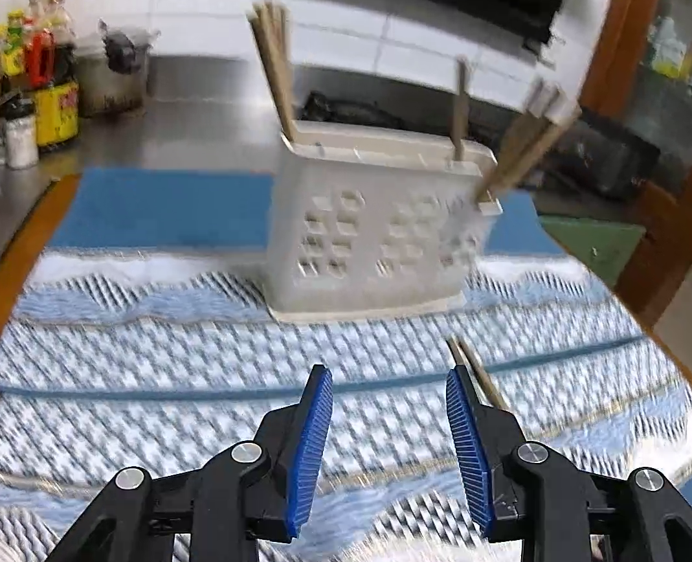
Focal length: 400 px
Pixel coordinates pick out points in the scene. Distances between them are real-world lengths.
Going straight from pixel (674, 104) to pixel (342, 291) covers 1411 millimeters.
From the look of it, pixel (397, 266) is 321 millimeters from the camera.
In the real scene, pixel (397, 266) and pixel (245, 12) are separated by 916 millimeters, point to point.
